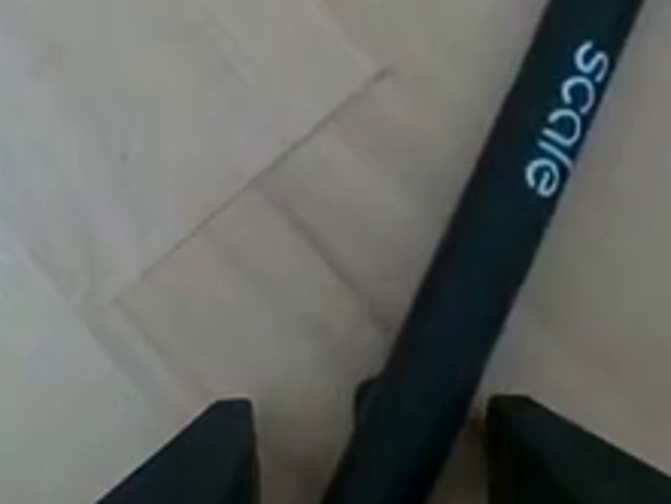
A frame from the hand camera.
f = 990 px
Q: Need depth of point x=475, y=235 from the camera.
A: That's 9.6 cm.
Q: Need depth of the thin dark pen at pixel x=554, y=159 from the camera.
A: That's 9.7 cm.
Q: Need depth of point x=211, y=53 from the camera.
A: That's 10.1 cm.
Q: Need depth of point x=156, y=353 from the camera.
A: That's 9.6 cm.
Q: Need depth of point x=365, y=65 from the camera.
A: That's 10.1 cm.
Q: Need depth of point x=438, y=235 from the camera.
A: That's 9.9 cm.
